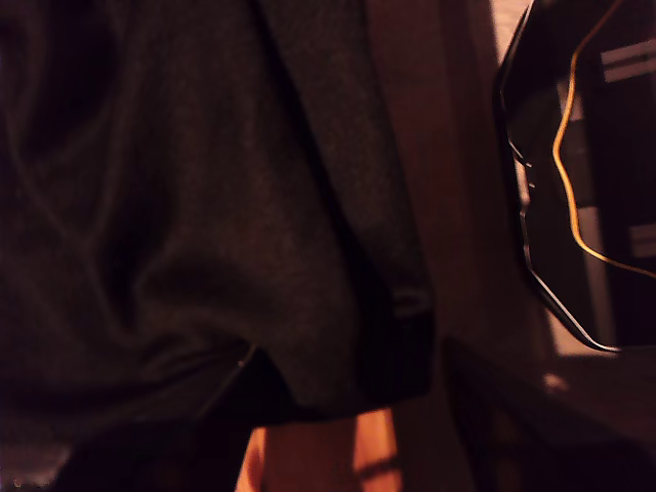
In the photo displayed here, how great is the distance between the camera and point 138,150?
0.14 metres

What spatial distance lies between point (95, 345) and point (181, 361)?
3.2cm

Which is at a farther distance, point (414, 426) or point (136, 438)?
point (414, 426)

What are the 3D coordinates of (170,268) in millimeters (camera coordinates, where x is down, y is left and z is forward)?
(4, 51, 140)

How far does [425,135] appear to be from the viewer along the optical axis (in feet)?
0.43

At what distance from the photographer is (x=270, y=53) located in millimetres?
124

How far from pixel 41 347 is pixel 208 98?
0.336 ft

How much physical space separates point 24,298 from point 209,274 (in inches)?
2.83

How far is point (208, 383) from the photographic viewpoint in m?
0.10

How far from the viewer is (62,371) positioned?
15.7cm

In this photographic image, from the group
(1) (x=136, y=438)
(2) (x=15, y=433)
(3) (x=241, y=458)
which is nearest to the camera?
(1) (x=136, y=438)

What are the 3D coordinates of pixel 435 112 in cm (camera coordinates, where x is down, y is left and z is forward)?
(-4.0, -2.7, 13.0)

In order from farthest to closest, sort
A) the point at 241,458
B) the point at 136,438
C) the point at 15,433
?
the point at 15,433 → the point at 241,458 → the point at 136,438

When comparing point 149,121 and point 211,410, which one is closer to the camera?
point 211,410

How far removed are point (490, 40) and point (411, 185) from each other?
43mm

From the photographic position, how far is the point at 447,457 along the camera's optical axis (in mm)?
131

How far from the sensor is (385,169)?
120mm

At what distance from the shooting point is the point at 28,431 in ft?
0.53

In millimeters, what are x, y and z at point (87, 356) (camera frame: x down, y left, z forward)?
(33, 83, 154)

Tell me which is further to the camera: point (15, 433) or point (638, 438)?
point (15, 433)

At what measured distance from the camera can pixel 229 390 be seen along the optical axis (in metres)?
0.10

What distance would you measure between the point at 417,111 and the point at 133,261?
3.83 inches

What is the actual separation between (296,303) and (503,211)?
0.06 m
